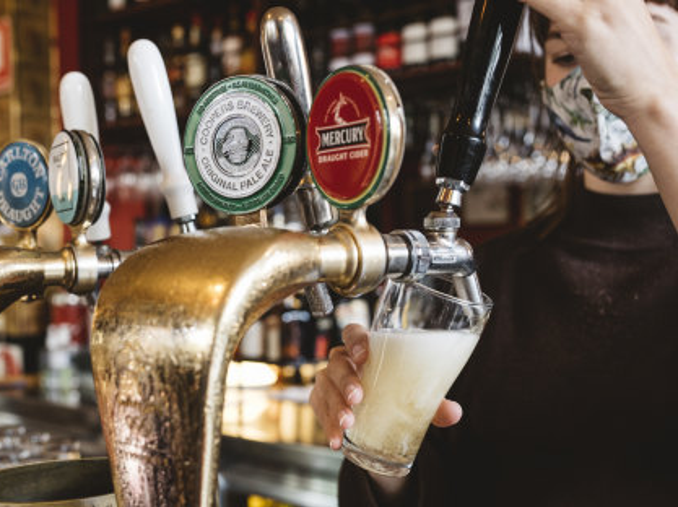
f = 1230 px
**Question:** Check the length of the round tap badge at (x=355, y=135).
[A] 3.5 inches
[B] 0.9 inches
[C] 2.2 inches
[D] 1.4 inches
**Answer:** A

**Question:** What's the actual width across the green tap badge at (x=244, y=143)?
[A] 7.0 inches
[B] 3.7 inches
**Answer:** B

**Question:** Depth-wise, the green tap badge at (x=244, y=143) or the blue tap badge at (x=21, y=186): which comes first?
[A] the green tap badge
[B] the blue tap badge
**Answer:** A

**Question:** If I'm looking through this camera, how far away is the round tap badge at (x=355, y=135)?
[A] 62.8 inches
[B] 30.6 inches
**Answer:** B

